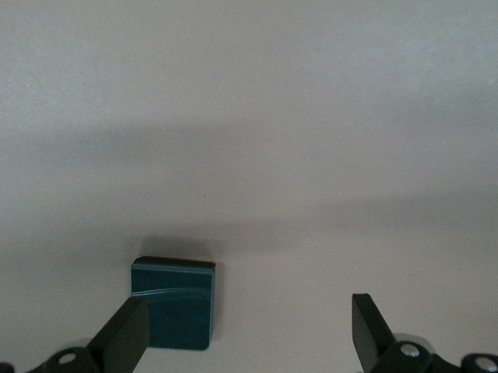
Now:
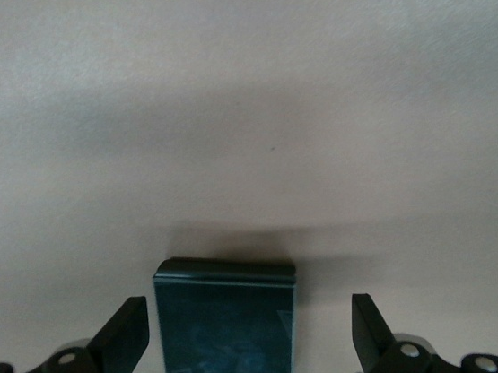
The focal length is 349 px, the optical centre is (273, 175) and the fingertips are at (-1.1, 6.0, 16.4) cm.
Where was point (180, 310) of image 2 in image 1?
[154, 297]
